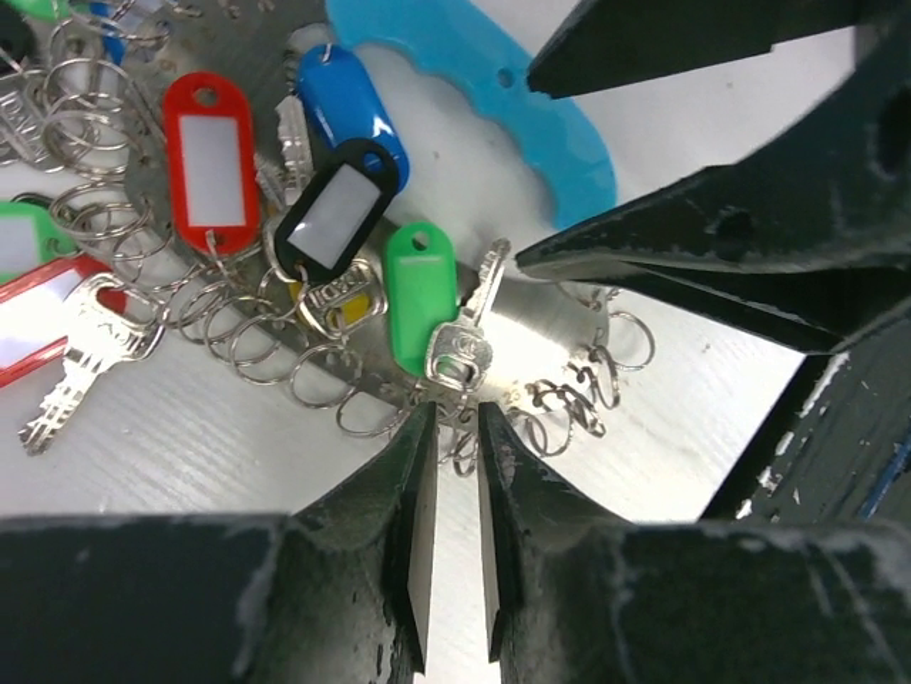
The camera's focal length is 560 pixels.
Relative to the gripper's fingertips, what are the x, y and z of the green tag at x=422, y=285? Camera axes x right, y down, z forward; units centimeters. -1.1, -3.6, 2.4
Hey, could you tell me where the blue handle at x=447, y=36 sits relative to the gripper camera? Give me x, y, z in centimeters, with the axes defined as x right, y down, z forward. -0.5, -9.6, 17.3
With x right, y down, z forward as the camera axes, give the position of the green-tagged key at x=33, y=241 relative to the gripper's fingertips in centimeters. -10.9, -4.5, -0.7
